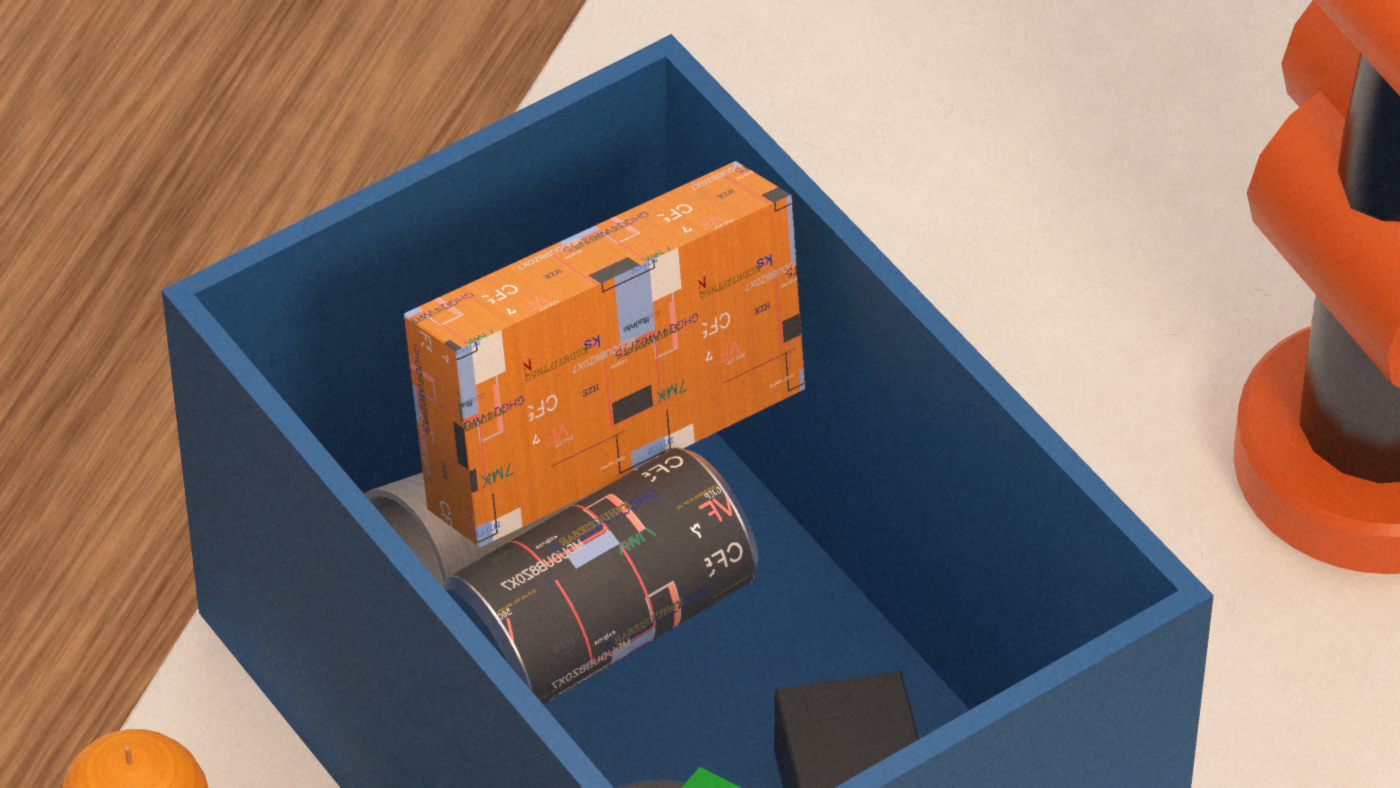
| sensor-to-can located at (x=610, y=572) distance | 7 ft |
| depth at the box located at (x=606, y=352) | 7 ft |
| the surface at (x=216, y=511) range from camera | 8 ft |
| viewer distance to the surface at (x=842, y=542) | 8 ft |
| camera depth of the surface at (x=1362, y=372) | 8 ft |
